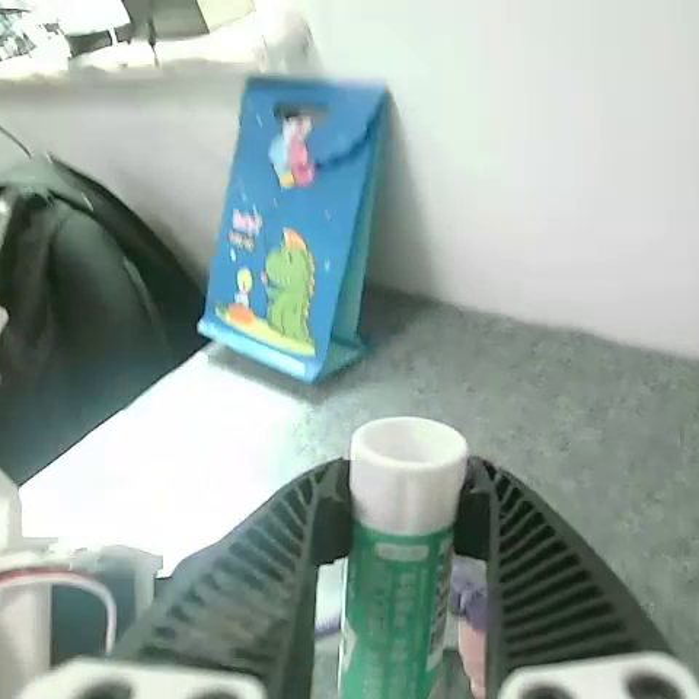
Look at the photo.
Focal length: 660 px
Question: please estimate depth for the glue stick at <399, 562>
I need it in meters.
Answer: About 0.119 meters.

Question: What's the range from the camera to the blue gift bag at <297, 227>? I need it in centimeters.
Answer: About 63.2 centimeters.

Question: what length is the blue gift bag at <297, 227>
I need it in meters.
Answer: About 0.278 meters.

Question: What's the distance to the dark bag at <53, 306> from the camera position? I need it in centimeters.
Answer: About 84.3 centimeters.

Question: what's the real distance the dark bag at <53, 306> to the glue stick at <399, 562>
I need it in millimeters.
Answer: About 881 millimeters.

